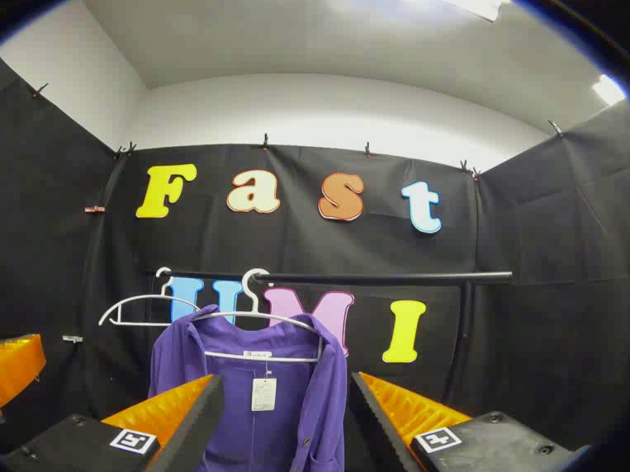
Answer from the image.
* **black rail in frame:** yep
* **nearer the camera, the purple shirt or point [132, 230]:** purple shirt
